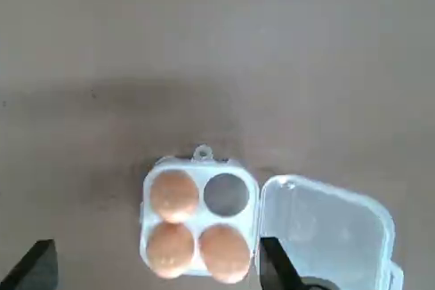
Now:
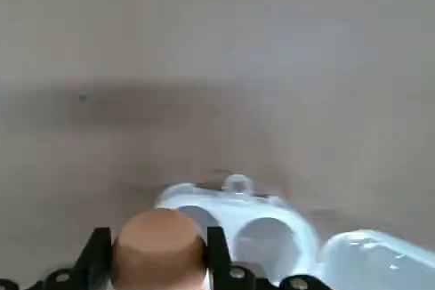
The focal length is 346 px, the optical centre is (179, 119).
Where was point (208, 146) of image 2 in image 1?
[183, 128]
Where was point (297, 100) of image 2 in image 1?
[242, 91]
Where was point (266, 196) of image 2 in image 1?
[225, 160]
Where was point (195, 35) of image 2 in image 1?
[168, 50]
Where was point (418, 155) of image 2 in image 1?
[327, 124]
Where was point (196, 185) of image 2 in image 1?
[175, 156]
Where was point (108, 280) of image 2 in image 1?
on the gripper
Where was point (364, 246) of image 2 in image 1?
[288, 187]
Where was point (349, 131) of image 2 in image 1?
[279, 111]
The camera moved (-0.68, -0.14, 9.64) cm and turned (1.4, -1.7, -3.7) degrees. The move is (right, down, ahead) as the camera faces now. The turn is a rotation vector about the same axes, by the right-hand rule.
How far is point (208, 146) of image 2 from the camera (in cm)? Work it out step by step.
In image 1: (183, 128)
Lens distortion: small
Without the rotation = (183, 128) rotated by (-1.4, 1.7, 3.7) degrees = (192, 137)
Shift in x = 192 − 208 = -16 px
Pixels from centre = 192 − 179 = 13 px
Depth = (focal length × move right − pixels from centre × move ahead) / shift = (346 × (-0.68) − 13 × 9.64) / (-16) = (-235.28 − 125.32) / (-16) = -360.6 / (-16) = 22.5 cm
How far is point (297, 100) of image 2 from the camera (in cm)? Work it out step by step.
In image 1: (242, 91)
Lens distortion: small
Without the rotation = (242, 91) rotated by (-1.4, 1.7, 3.7) degrees = (254, 104)
Shift in x = 254 − 297 = -43 px
Pixels from centre = 254 − 179 = 75 px
Depth = (focal length × move right − pixels from centre × move ahead) / shift = (346 × (-0.68) − 75 × 9.64) / (-43) = (-235.28 − 723) / (-43) = -958.28 / (-43) = 22.3 cm
